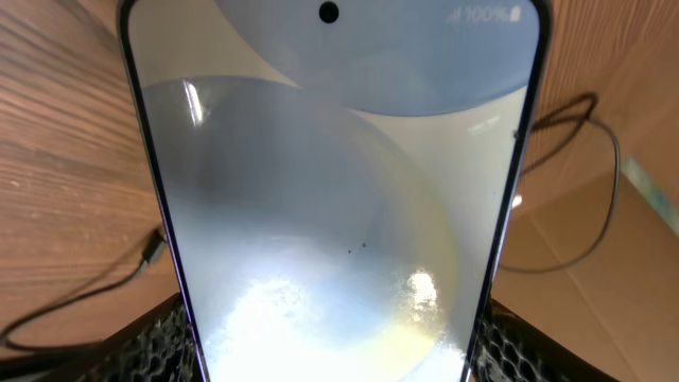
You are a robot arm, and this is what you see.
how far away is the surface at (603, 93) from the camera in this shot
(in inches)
13.1in

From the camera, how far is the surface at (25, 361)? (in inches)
13.2in

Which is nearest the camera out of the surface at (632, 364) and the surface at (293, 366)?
the surface at (293, 366)

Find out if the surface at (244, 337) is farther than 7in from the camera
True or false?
false

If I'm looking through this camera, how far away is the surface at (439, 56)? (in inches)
2.4in

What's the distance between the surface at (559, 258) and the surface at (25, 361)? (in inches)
37.2in

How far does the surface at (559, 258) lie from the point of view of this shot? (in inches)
31.6in

